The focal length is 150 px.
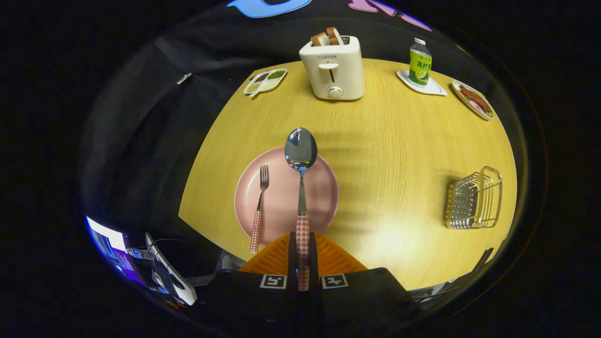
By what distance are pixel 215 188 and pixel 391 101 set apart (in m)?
0.520

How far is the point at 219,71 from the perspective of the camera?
592 millimetres

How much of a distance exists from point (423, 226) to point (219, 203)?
0.439 meters

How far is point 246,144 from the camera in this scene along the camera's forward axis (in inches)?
14.93

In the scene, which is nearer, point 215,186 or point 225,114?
point 215,186

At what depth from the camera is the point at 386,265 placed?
19.0cm

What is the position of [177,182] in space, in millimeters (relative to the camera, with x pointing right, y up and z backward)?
(-726, -50, -666)

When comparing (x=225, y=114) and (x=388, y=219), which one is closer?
(x=388, y=219)

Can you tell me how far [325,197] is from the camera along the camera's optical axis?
26.0 cm

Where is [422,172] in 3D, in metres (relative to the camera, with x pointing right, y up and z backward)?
(0.219, 0.006, -0.222)

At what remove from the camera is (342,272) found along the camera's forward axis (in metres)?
0.075

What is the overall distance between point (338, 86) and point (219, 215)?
0.442 m

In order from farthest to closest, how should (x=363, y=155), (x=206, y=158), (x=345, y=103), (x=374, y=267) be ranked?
(x=206, y=158)
(x=345, y=103)
(x=363, y=155)
(x=374, y=267)

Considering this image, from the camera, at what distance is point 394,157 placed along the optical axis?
25.2 centimetres

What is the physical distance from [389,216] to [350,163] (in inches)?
5.24

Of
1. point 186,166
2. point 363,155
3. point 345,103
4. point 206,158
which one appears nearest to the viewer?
point 363,155

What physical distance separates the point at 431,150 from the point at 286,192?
308mm

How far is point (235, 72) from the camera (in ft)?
2.038

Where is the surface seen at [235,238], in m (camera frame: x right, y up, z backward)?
(-0.153, -0.161, -0.291)

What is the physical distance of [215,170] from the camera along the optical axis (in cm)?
38.1

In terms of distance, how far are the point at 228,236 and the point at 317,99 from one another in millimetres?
454

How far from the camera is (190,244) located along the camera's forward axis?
720 mm
